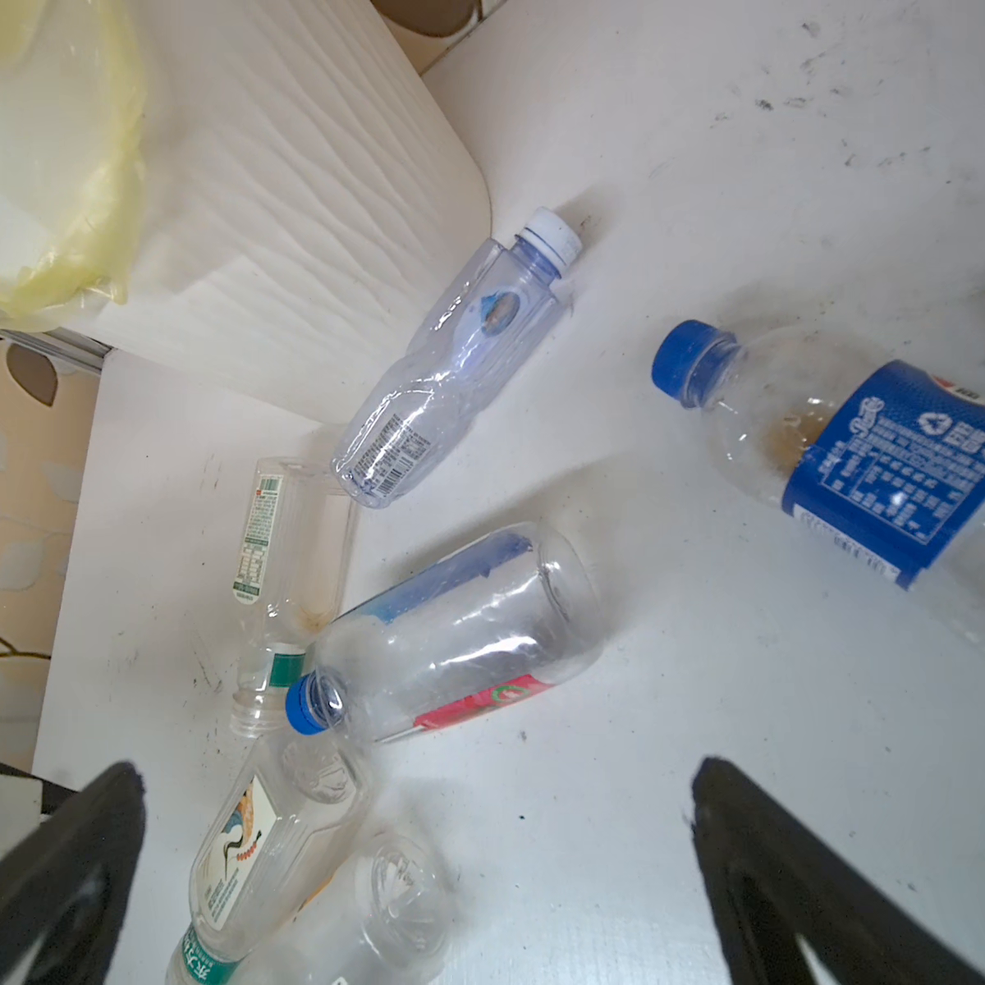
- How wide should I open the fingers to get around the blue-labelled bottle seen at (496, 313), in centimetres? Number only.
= 5.6
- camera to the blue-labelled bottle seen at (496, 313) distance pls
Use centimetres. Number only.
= 29.3
